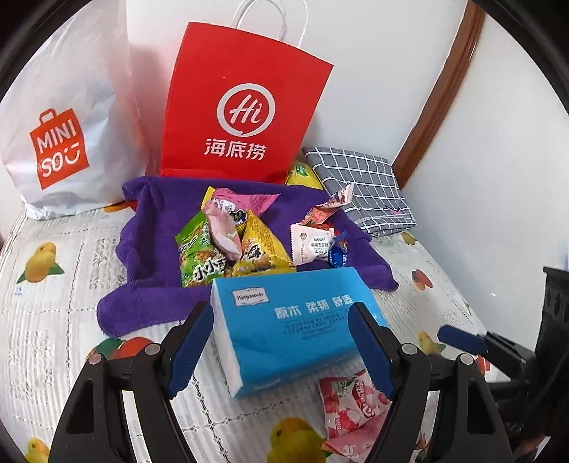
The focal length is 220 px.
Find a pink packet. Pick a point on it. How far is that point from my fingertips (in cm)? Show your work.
Where the fingertips would meet: pixel (279, 304), depth ≈ 13.1 cm
Pink packet: pixel (222, 225), depth ≈ 21.6 cm
Forward = object depth - fingertip depth = 21.6 - 13.1 = 8.5 cm
Right of the fingertips ≈ -5.8 cm
Down from the fingertips ≈ -5.6 cm
Distance = √(forward² + right² + down²) = √(8.5² + (-5.8)² + (-5.6)²) = 11.7 cm
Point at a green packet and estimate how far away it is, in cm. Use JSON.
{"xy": [202, 263], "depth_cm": 20.0}
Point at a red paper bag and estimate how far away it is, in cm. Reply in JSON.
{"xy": [244, 97], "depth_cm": 24.7}
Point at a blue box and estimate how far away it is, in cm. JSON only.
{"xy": [281, 327], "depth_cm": 15.2}
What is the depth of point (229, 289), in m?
0.164
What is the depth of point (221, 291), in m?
0.160
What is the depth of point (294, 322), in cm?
15.8
